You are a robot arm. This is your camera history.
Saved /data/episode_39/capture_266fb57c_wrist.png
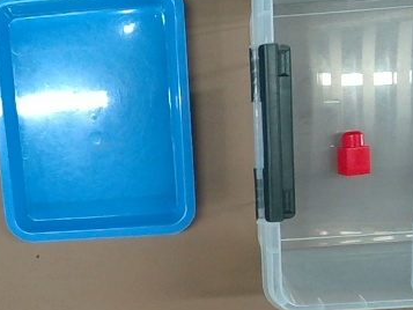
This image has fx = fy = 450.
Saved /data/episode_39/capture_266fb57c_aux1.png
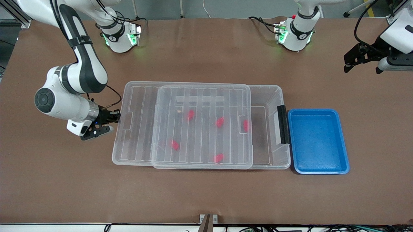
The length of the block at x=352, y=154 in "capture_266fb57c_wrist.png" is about 0.060m.
